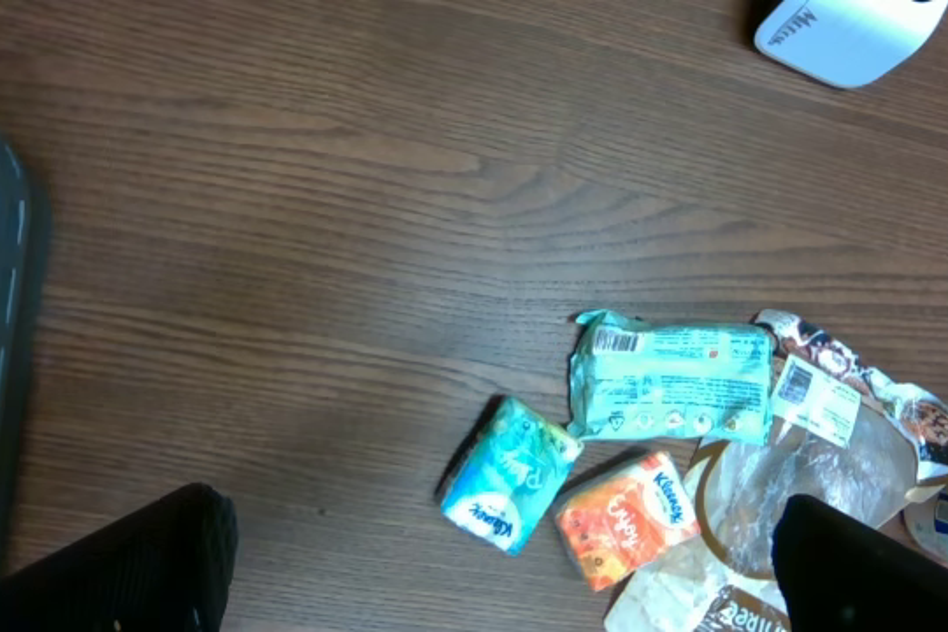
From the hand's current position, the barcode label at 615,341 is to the right.
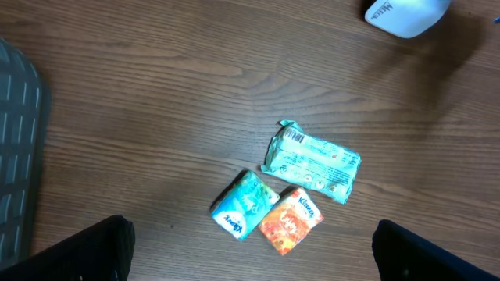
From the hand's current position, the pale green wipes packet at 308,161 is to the right.
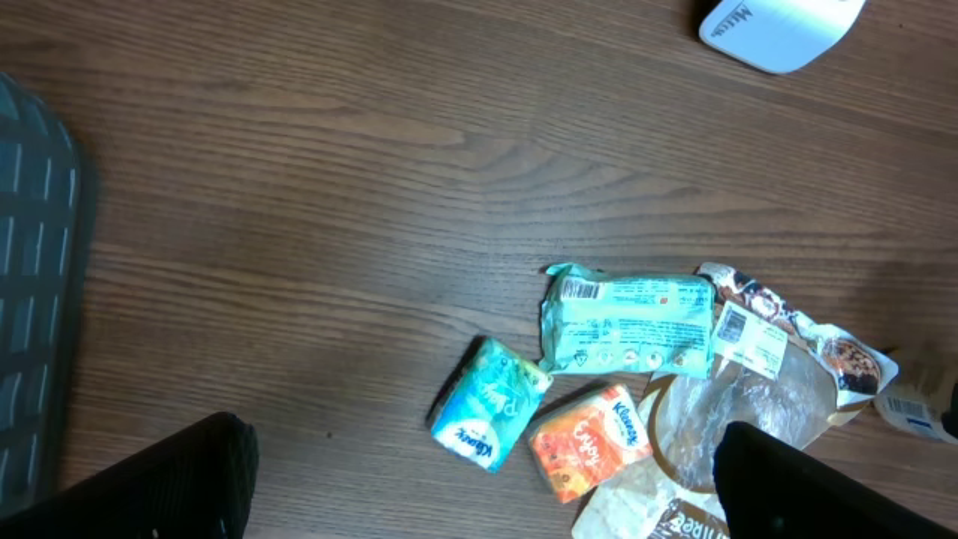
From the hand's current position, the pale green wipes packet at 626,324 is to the right.
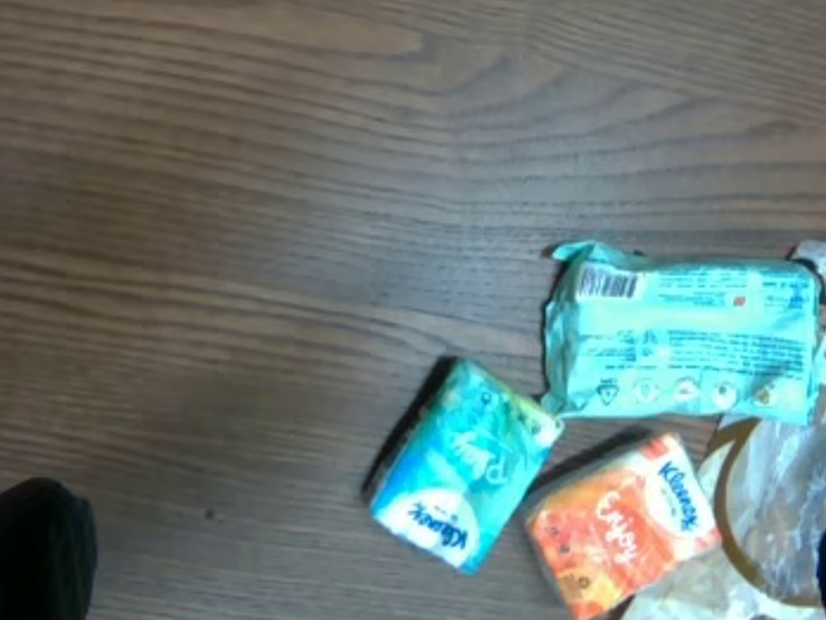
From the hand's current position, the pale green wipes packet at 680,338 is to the right.
